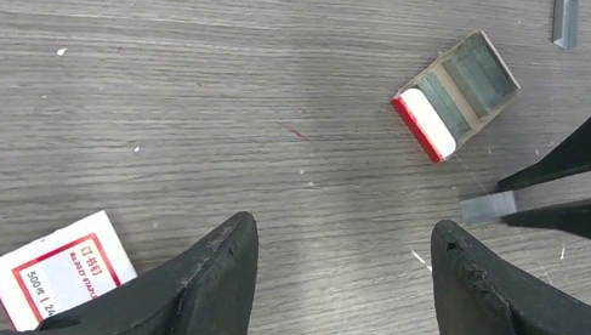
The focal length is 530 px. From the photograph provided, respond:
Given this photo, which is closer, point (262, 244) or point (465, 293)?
point (465, 293)

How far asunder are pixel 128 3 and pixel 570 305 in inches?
7.70

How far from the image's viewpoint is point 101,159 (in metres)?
0.201

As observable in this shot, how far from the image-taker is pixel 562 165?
0.207 meters

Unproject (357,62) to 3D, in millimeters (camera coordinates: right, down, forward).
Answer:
(30, -50, 247)

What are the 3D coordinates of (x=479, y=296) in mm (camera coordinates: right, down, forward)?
(32, 22, 88)

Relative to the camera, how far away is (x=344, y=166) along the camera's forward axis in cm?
23.5

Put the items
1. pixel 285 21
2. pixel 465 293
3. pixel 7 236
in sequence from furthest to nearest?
pixel 285 21 → pixel 7 236 → pixel 465 293

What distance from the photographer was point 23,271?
0.175 metres

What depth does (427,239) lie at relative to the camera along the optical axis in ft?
0.798

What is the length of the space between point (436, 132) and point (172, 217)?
12.3 cm

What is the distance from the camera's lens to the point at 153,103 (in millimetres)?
211

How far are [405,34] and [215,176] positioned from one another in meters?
0.122

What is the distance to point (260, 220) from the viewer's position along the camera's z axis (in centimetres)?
21.8

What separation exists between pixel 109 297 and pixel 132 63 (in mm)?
140

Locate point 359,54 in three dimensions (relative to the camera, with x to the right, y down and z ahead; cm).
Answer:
(3.1, -5.4, 24.9)

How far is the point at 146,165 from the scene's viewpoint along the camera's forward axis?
0.676ft

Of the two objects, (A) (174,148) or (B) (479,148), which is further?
(B) (479,148)

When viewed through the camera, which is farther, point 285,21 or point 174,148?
point 285,21

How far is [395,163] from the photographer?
0.244 meters

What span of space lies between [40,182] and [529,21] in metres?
0.264

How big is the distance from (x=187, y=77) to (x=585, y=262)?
0.231 m

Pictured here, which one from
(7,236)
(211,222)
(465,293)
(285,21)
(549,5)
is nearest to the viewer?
(465,293)
